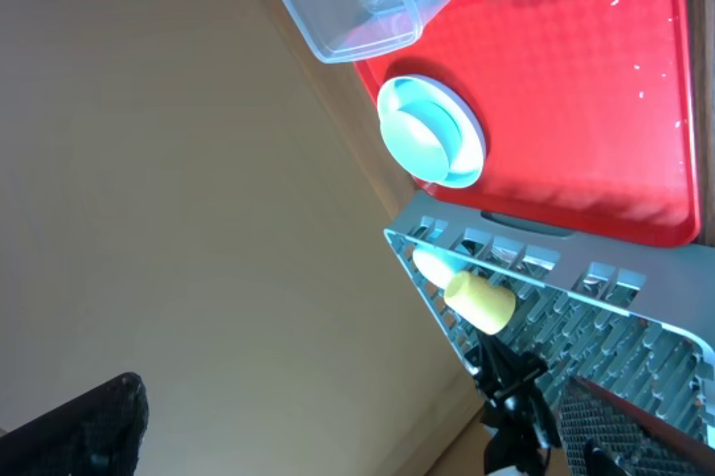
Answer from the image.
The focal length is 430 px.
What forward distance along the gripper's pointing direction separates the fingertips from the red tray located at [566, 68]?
359 mm.

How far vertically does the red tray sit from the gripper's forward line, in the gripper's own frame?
49 mm up.

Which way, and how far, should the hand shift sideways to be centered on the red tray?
198 mm right.

